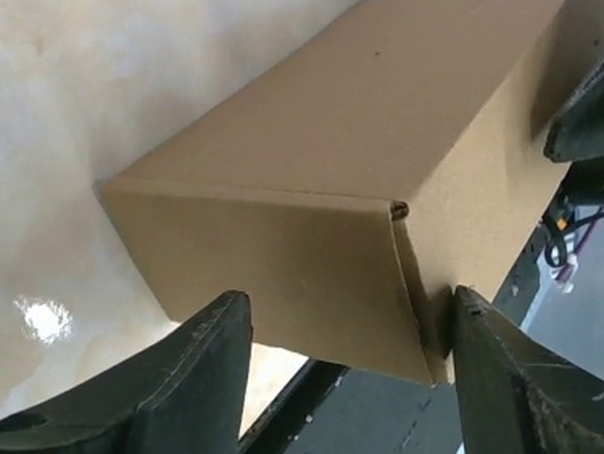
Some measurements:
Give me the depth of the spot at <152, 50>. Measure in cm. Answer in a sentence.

That's 18.8 cm.

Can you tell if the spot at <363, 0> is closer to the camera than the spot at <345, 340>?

no

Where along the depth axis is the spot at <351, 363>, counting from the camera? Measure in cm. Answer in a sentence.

It's 16.1 cm away.

